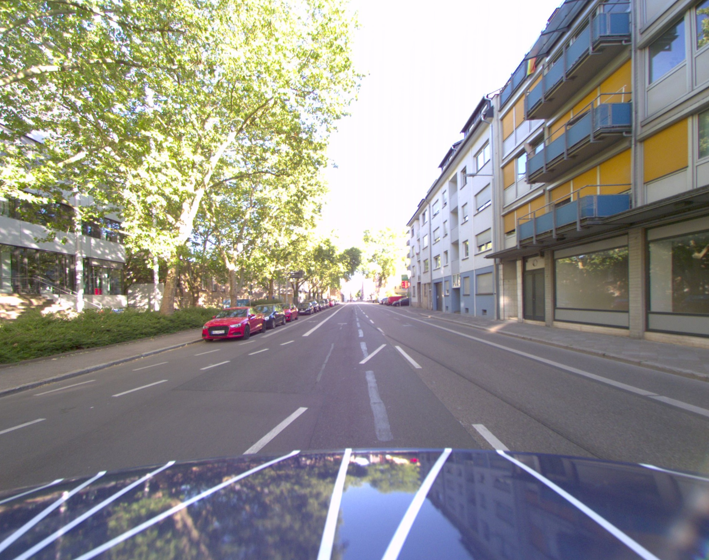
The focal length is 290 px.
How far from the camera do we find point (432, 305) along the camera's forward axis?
3239 cm

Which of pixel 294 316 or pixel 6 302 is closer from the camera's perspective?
pixel 6 302

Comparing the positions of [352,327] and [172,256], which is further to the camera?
[352,327]

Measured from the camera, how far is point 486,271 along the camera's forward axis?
19.5m

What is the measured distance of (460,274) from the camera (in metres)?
24.0

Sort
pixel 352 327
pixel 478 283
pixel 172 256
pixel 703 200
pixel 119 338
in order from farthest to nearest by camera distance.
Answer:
pixel 478 283, pixel 352 327, pixel 172 256, pixel 119 338, pixel 703 200

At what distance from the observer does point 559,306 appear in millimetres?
12962

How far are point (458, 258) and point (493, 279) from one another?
8212mm

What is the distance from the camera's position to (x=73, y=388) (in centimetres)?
615

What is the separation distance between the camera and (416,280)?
41.1 metres

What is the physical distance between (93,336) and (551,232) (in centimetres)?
1679

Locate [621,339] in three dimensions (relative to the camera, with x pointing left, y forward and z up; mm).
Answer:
(-8687, 9685, -1974)

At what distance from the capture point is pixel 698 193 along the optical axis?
6.86 m

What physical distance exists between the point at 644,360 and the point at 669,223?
394cm

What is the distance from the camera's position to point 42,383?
6.28 meters

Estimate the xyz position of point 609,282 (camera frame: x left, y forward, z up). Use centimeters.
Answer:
(-1102, 1302, -15)

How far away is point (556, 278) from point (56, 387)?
16863 mm

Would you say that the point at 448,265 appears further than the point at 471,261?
Yes

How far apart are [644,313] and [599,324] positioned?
5.77 ft

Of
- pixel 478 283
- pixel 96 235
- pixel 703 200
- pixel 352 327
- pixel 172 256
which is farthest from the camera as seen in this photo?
pixel 96 235

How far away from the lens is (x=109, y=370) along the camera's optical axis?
25.4 feet

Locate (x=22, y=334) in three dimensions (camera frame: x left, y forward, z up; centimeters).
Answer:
(1004, 859, -165)

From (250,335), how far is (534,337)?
11527 mm
